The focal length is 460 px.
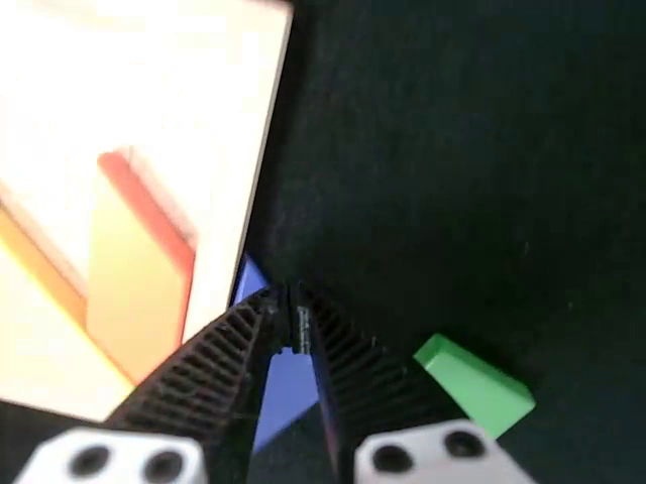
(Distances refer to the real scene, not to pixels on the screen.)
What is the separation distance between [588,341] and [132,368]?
0.429ft

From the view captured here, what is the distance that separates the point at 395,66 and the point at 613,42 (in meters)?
0.046

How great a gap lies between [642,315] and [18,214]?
16.9cm

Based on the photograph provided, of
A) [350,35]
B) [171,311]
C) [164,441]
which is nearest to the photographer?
[164,441]

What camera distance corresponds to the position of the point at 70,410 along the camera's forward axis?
0.141m

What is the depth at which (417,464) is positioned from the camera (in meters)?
0.072

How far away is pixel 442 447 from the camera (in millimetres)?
75

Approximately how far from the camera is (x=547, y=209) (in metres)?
0.115

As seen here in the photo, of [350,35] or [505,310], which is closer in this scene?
[350,35]

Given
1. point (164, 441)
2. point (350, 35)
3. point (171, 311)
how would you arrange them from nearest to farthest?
1. point (164, 441)
2. point (350, 35)
3. point (171, 311)

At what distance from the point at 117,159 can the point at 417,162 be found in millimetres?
72

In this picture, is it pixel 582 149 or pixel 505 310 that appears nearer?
pixel 582 149

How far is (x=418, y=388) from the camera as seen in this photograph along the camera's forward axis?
9.1cm

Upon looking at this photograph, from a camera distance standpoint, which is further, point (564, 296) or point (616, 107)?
point (564, 296)

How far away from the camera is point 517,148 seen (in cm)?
10.8

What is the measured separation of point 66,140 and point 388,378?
91 millimetres

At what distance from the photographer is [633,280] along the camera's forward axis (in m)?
0.123

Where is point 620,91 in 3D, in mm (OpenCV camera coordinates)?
(67, -32, 101)

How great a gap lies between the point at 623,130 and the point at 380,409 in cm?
8.4

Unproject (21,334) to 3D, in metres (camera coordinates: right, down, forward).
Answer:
(-0.082, 0.028, 0.128)

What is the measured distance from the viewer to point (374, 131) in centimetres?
10.7

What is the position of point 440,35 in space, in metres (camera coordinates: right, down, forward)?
(0.026, -0.042, 0.098)

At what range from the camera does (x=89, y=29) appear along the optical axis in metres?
0.098
